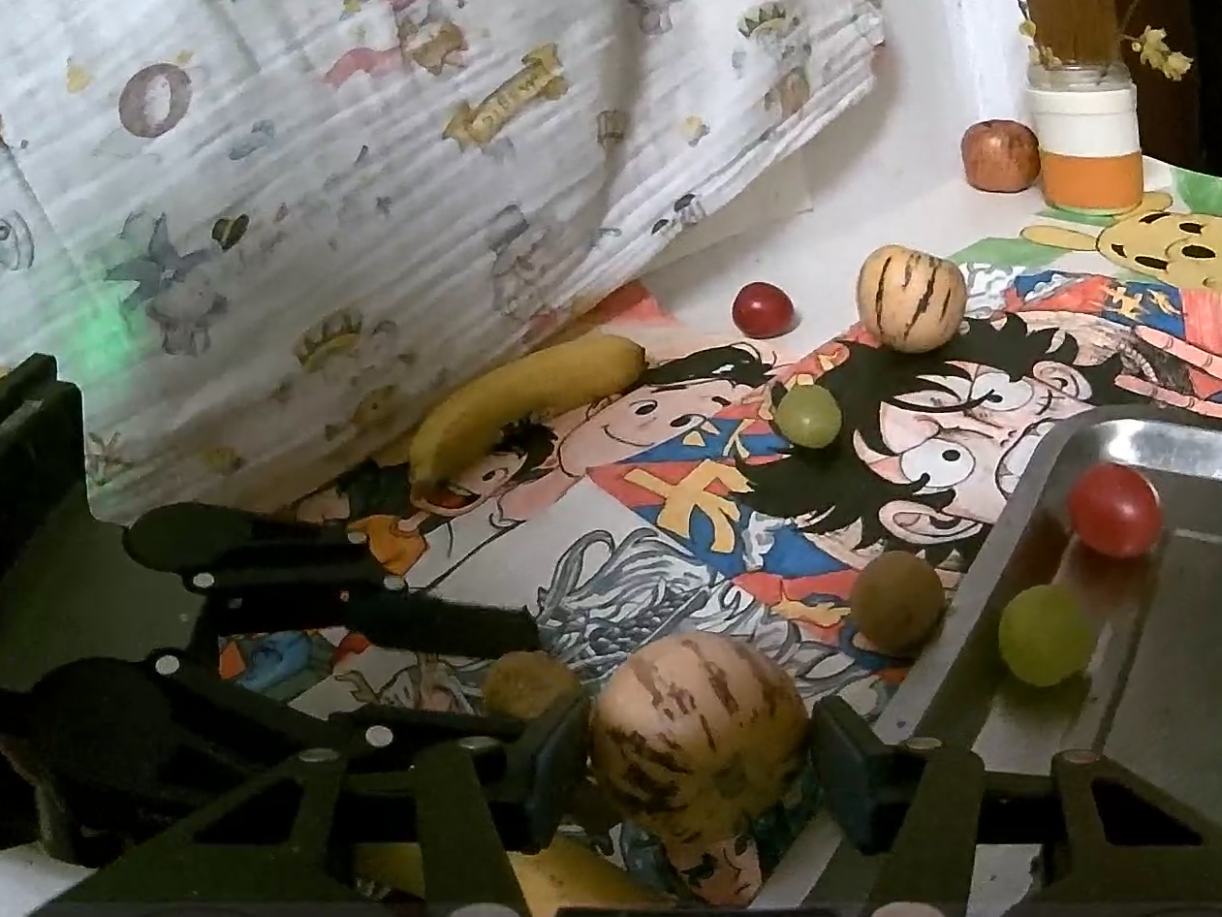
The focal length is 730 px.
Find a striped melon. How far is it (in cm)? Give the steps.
Pixel: (700, 715)
Opposite edges: (614, 675), (779, 798)
Size in the image = √((779 − 614)² + (798 − 675)²) = 206 px
Actual size ≈ 4.4 cm
Distance = focal length × actual size ÷ size in the image = 730 × 4.4 ÷ 206 = 15.6 cm
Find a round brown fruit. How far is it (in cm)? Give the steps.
Pixel: (898, 599)
Opposite edges: (874, 648), (919, 558)
Size in the image = √((919 − 874)² + (648 − 558)²) = 101 px
Actual size ≈ 2.8 cm
Distance = focal length × actual size ÷ size in the image = 730 × 2.8 ÷ 101 = 20.2 cm
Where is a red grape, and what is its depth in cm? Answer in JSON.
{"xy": [1113, 512], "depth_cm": 19.2}
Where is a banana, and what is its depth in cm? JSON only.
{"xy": [574, 880], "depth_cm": 13.8}
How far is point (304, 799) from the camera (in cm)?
7.6
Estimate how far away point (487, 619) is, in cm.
22.1
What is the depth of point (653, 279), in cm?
42.5
